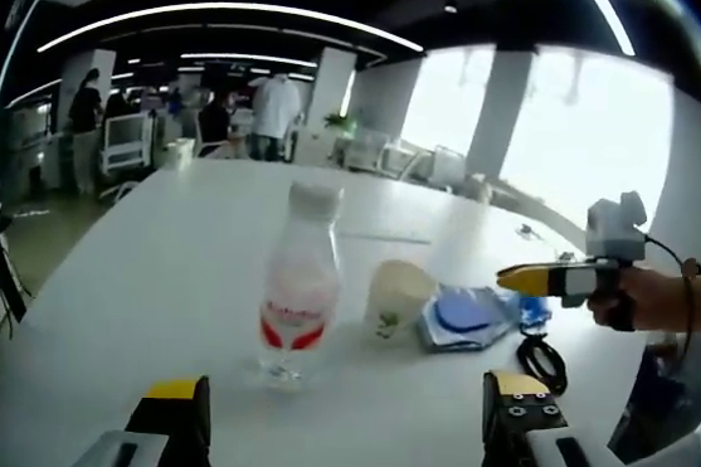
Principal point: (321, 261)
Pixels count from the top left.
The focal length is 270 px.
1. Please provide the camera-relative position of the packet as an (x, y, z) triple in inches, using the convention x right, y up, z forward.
7.2, -3.1, 13.9
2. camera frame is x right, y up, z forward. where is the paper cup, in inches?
2.2, -1.3, 10.0
